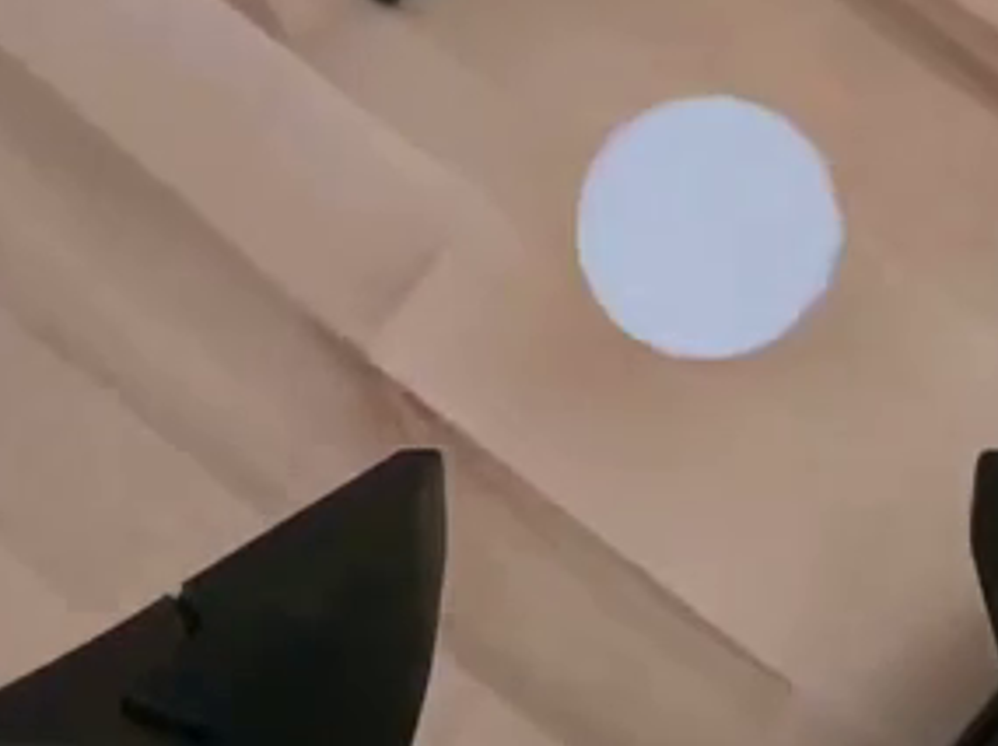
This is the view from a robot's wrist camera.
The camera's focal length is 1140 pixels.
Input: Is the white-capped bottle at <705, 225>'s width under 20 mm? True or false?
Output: false
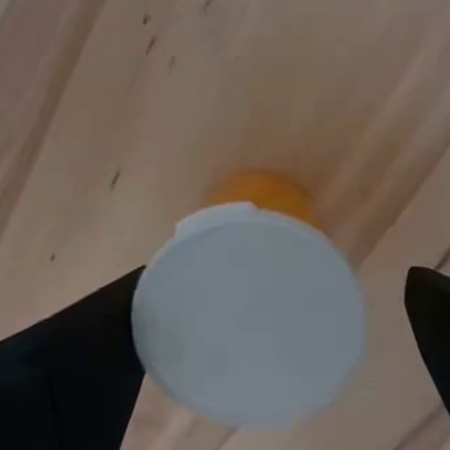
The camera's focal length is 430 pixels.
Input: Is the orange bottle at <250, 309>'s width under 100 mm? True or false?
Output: true
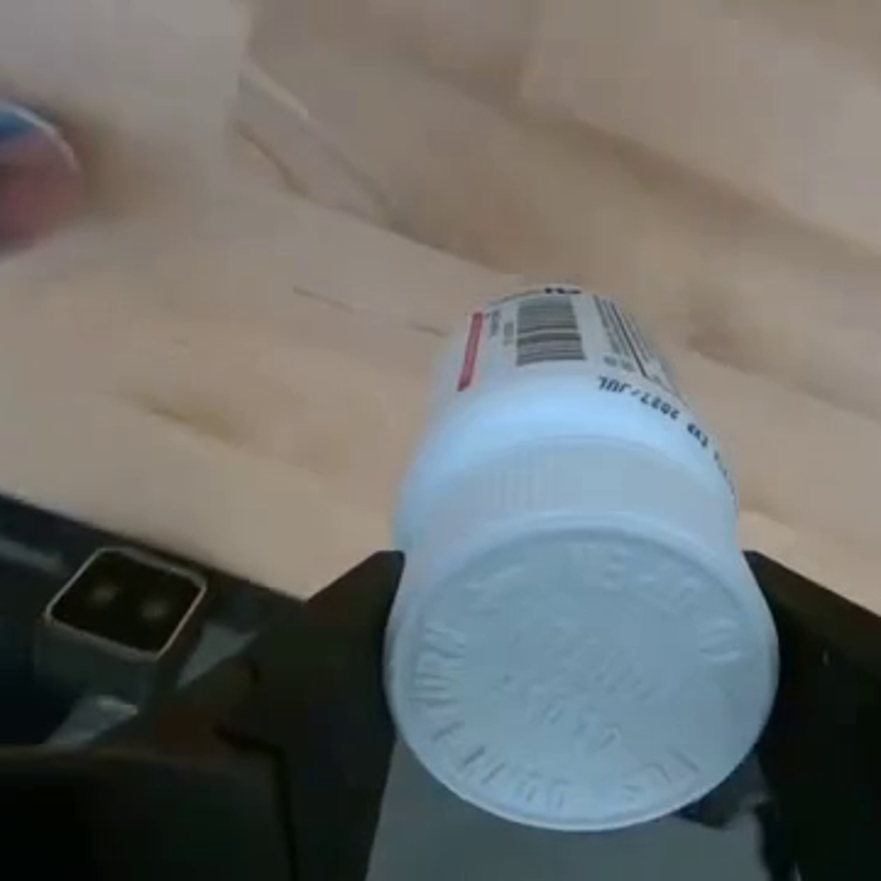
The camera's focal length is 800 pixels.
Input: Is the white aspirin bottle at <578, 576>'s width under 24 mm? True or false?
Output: false
